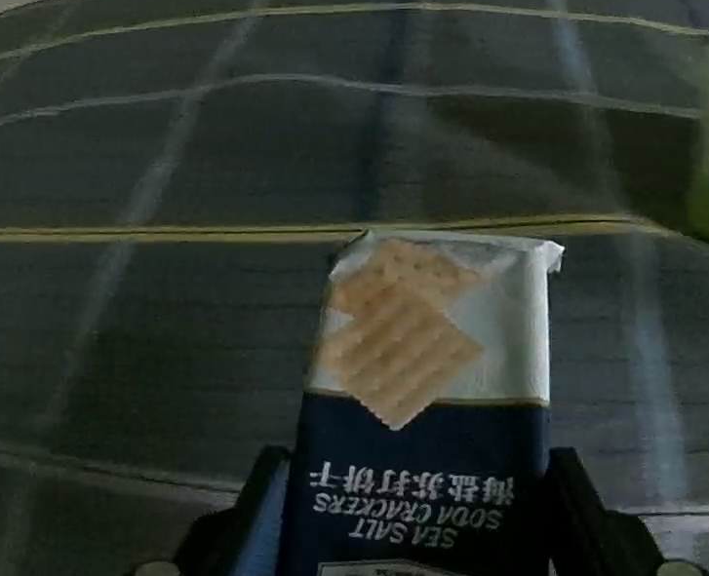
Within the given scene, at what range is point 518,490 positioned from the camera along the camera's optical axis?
0.105 metres

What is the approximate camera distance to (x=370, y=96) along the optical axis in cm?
29.1

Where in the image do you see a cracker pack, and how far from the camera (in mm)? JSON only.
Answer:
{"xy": [421, 457], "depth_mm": 112}

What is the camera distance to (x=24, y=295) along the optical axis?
0.235m

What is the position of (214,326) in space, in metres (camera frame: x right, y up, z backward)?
(-0.051, -0.013, -0.212)

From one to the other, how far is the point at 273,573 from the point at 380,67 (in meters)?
0.278

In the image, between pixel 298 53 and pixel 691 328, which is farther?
pixel 298 53

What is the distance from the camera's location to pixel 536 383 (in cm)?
11.8

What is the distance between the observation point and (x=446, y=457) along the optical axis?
111 millimetres

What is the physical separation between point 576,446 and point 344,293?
8.5cm

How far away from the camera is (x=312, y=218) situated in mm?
240

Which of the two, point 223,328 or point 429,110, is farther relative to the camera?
point 429,110

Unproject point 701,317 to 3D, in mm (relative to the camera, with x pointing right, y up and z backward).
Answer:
(120, -10, -183)

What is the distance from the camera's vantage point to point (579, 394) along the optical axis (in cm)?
17.5

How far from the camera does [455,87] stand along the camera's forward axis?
29.4 centimetres

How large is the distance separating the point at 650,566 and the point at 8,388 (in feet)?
0.727

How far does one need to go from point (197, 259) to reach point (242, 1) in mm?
267

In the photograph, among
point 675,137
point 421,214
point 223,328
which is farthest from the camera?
point 675,137
